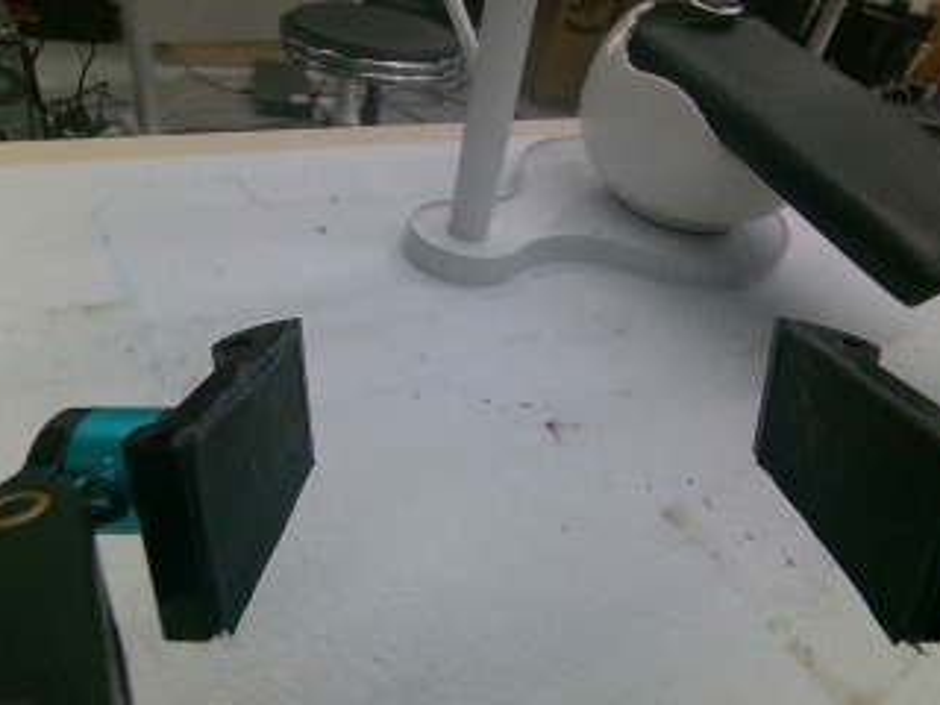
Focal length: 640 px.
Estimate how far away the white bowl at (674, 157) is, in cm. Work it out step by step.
True span ~ 11.2 cm
Edge pixels: (600, 51), (718, 230)
Span in pixels = sqrt((718 - 600)**2 + (230 - 51)**2) = 214 px
Depth = focal length * true span / span in pixels = 640 * 11.2 / 214 = 33.5 cm
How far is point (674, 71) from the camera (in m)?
0.304
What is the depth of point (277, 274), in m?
0.275
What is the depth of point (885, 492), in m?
0.076
